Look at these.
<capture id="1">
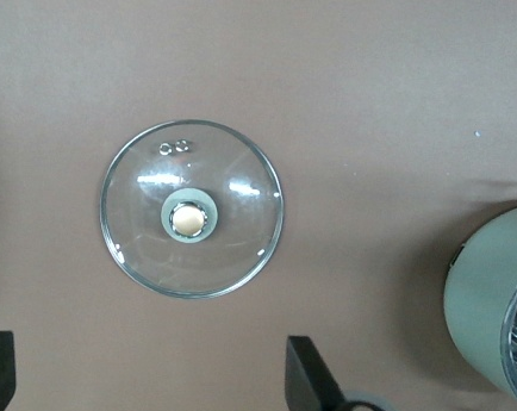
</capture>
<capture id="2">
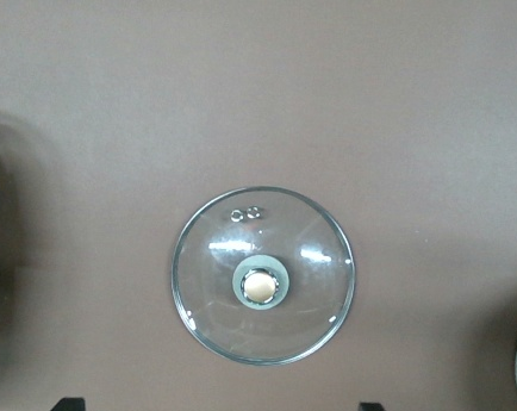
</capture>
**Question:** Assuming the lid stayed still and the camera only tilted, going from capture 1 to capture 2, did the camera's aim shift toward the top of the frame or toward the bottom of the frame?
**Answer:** Toward the top of the frame

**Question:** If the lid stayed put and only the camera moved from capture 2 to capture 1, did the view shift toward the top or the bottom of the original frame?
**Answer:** The bottom

